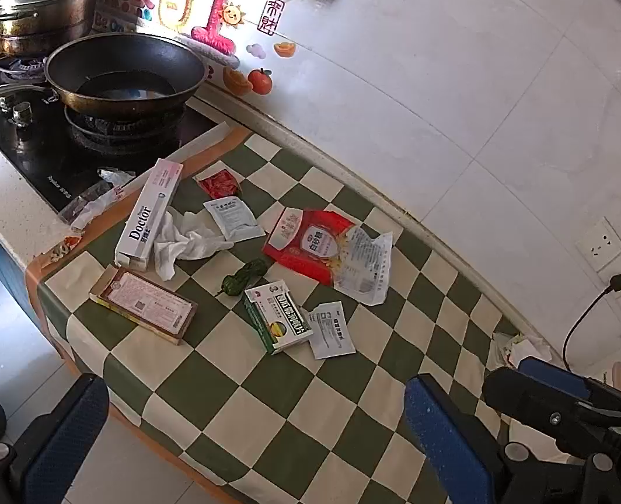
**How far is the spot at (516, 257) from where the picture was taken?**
approximately 731 millimeters

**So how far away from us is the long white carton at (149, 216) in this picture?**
approximately 487 millimeters

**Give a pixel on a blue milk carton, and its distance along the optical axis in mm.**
blue milk carton not found

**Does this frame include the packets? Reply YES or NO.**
YES

